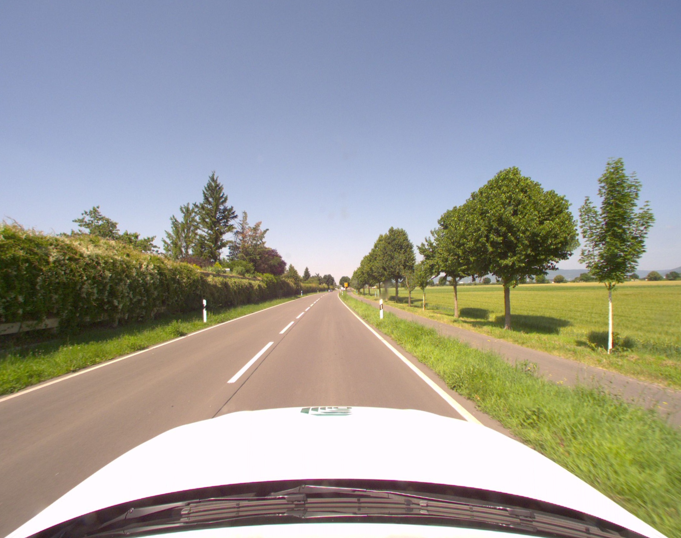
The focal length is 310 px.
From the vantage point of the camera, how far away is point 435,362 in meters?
6.12

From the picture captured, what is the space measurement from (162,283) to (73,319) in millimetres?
4414

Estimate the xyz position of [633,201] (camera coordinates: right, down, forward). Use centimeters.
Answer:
(995, -224, 1155)

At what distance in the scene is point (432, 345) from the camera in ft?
24.7

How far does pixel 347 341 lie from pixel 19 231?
30.0ft

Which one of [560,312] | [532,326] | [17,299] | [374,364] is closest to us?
[374,364]

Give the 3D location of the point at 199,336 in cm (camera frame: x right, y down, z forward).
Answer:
(-497, 233, 1064)

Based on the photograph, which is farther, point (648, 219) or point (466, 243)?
point (466, 243)

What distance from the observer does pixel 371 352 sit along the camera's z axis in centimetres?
749

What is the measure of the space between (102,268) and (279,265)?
38.9 m

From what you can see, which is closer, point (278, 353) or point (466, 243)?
point (278, 353)

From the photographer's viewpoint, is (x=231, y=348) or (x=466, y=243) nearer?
(x=231, y=348)

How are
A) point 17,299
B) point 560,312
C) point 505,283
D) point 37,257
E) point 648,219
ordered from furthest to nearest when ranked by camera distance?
point 560,312
point 505,283
point 648,219
point 37,257
point 17,299

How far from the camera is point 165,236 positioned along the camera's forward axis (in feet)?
130

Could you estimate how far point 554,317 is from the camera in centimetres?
2102

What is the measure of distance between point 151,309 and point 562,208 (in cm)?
1926

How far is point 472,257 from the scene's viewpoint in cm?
1620

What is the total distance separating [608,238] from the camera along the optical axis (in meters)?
11.5

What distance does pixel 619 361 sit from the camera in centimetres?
904

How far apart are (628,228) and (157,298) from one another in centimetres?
1774

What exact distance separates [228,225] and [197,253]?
6.75 metres

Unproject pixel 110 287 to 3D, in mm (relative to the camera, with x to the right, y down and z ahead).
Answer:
(-7880, 618, 10262)

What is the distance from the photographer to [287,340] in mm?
9097
